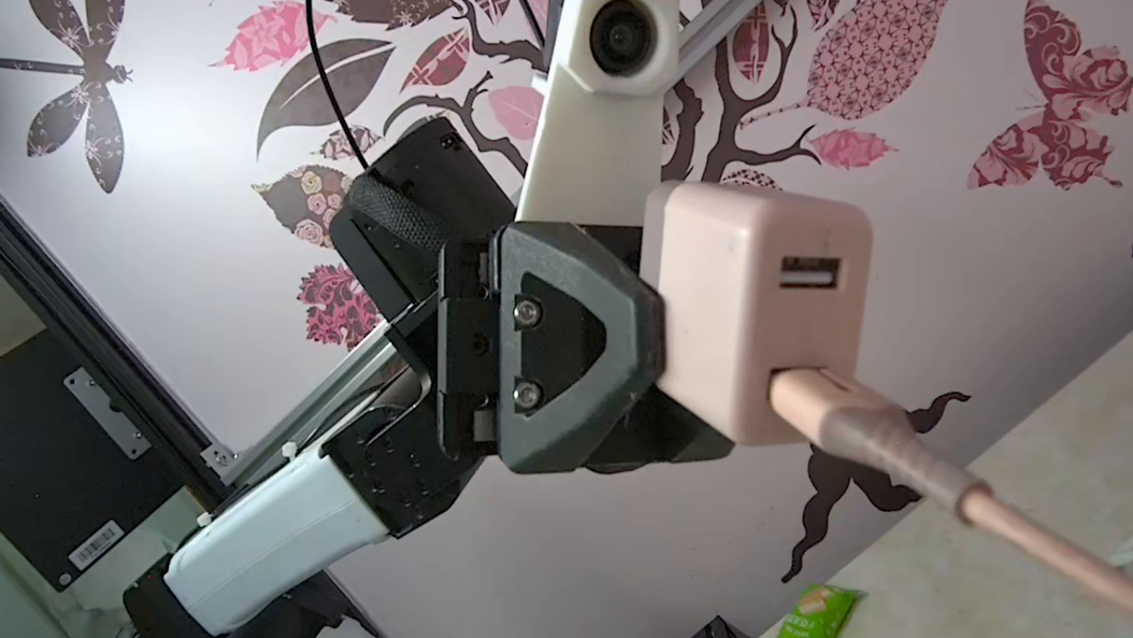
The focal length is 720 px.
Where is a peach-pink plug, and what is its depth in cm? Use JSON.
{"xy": [757, 301], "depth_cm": 12.2}
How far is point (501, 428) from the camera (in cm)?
20.4
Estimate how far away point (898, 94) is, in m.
0.687
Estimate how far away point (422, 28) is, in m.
0.670
